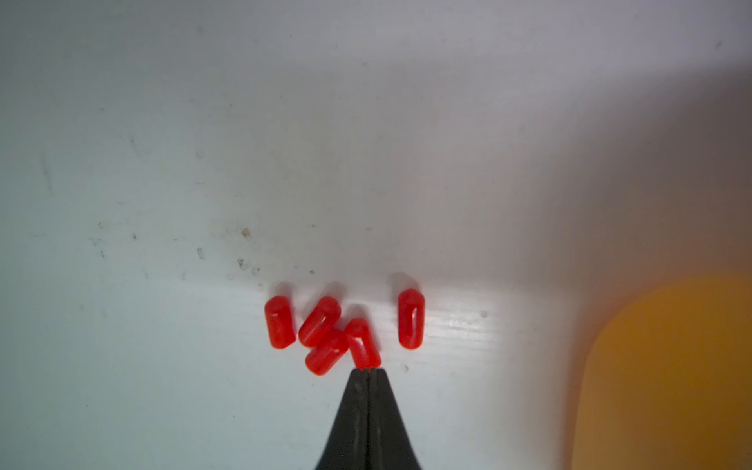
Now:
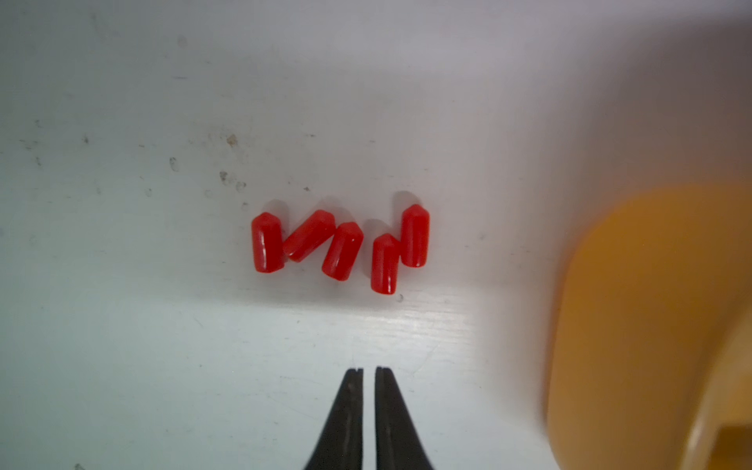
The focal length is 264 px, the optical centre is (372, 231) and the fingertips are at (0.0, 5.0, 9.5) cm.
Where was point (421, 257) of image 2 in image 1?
[417, 338]
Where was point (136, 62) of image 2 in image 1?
[165, 173]
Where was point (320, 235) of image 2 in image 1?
[326, 319]
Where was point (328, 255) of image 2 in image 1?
[333, 337]
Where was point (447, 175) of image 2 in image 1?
[442, 258]
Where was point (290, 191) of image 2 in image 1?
[298, 274]
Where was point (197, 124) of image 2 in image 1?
[216, 220]
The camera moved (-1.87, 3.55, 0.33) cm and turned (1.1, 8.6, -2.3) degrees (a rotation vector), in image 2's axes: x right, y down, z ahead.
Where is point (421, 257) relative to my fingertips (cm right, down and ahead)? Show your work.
Match in image 1: (417, 338)
Lens distortion: small
With the camera's turn undone = (417, 338) rotated by (-1.1, -8.6, 2.3) degrees = (373, 343)
Parallax in y = 343 - 257 = 86 px
Pixels from centre = 343 - 231 = 112 px
Depth = (focal length * move down - pixels from centre * move ahead) / parallax = (264 * 3.55 - 112 * 0.33) / 86 = (937.2 - 36.96) / 86 = 900.24 / 86 = 10.5 cm
Right of the camera = (x - centre x) * depth / focal length = (421 - 372) * 10.5 / 264 = 1.9 cm
Down from the camera = (y - centre y) * depth / focal length = (257 - 231) * 10.5 / 264 = 1.0 cm
From the fingertips = (right, down, depth) - fingertips = (1.9, 1.0, 10.5) - (0.0, 5.0, 9.5) = (1.9, -4.0, 1.0) cm
If I closed now, would that point be between the fingertips? no
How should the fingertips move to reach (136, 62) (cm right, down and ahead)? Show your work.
Match in image 1: (165, 173)
Lens distortion: small
With the camera's turn undone = (165, 173) rotated by (-1.1, -8.6, 2.3) degrees = (96, 160)
Parallax in y = 160 - 62 = 98 px
Pixels from centre = 160 - 231 = -71 px
Depth = (focal length * move down - pixels from centre * move ahead) / parallax = (264 * 3.55 - (-71) * 0.33) / 98 = (937.2 - (-23.43)) / 98 = 960.63 / 98 = 9.8 cm
Right of the camera ~ -8.8 cm
Down from the camera ~ -5.9 cm
From the fingertips = (right, down, depth) - fingertips = (-8.8, -5.9, 9.8) - (0.0, 5.0, 9.5) = (-8.8, -10.9, 0.3) cm
If I closed now, would that point be between the fingertips? no
